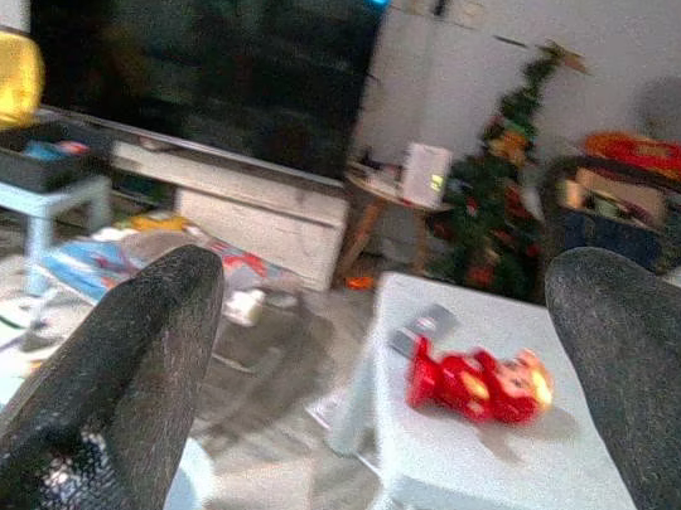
(1) Which lies at a shorter distance from the camera: point column 663, row 490 or point column 254, row 306?
Solution: Of point column 663, row 490 and point column 254, row 306, the one in front from the camera's view is point column 663, row 490.
(2) Say the depth of point column 30, row 388.
Solution: From the viewpoint of this photo, point column 30, row 388 is 0.062 meters away.
(3) Please tell me the depth of point column 481, row 500 as seen from the camera.
Solution: From the look of it, point column 481, row 500 is 0.601 meters from the camera.
(4) Please compute the straight-line distance between point column 481, row 500 and point column 646, row 407.
Solution: As the crow flies, point column 481, row 500 to point column 646, row 407 is 0.598 meters.
(5) What is the range offset of point column 250, row 498 behind point column 646, row 407?
Solution: Compared with point column 646, row 407, point column 250, row 498 is farther from the lens by 0.934 meters.
(6) Let me check the distance from point column 663, row 490 to point column 637, row 460.
Solution: The straight-line distance between point column 663, row 490 and point column 637, row 460 is 0.005 meters.
(7) Quick one: depth of point column 637, row 460?
Solution: The distance between the camera and point column 637, row 460 comes out to 0.078 meters.
